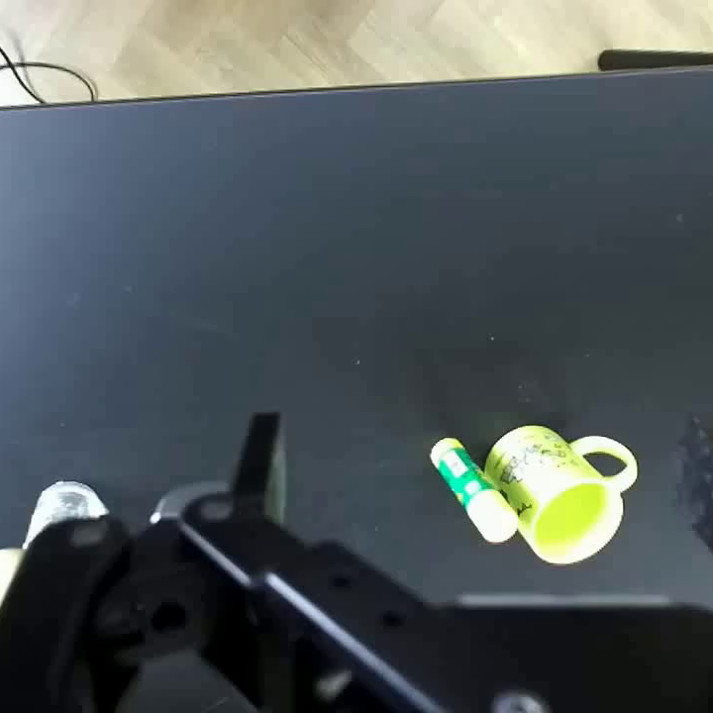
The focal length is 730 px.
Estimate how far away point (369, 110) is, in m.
0.52
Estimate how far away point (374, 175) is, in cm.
54.2
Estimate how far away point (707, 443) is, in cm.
14.6
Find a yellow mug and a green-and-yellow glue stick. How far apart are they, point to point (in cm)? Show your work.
Yellow mug: pixel (565, 501), depth: about 63.1 cm
Green-and-yellow glue stick: pixel (490, 513), depth: about 58.0 cm
Difference in the image plane: about 7.5 cm
Depth difference = 63.1 - 58.0 = 5.1 cm
Total distance = sqrt(difference in the image plane^2 + depth difference^2) = sqrt(7.5^2 + 5.1^2) = 9.1 cm
